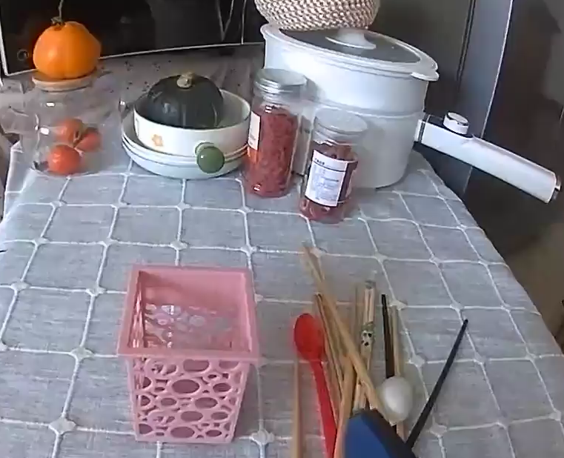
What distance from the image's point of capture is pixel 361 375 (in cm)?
34.2

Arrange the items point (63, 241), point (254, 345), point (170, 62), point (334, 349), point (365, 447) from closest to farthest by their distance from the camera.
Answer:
point (365, 447) < point (254, 345) < point (334, 349) < point (63, 241) < point (170, 62)

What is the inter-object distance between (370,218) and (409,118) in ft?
0.46

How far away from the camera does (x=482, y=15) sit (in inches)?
24.01

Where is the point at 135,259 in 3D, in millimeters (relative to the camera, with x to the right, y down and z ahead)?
(-143, 29, 430)

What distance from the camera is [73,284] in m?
0.38

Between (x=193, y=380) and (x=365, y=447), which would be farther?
(x=193, y=380)

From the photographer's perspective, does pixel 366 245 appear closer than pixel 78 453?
No

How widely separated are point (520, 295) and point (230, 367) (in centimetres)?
40.5

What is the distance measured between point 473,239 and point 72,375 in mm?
496

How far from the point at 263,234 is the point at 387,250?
0.14m

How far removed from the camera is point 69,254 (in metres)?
0.42

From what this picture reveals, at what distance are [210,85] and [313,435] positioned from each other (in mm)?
437

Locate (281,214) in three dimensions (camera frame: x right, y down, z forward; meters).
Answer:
(-0.001, -0.017, 0.536)

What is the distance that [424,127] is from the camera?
578 mm

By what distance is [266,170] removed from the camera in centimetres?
54.0

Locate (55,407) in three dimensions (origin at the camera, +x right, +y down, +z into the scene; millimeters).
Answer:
(-160, 130, 282)

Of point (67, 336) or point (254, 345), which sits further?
point (67, 336)

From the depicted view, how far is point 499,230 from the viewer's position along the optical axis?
0.97 metres

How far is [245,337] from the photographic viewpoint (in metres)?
0.26

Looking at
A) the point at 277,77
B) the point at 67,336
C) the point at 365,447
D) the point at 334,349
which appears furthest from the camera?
the point at 277,77

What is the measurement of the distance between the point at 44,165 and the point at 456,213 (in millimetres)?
557

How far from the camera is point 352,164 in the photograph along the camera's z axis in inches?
19.66
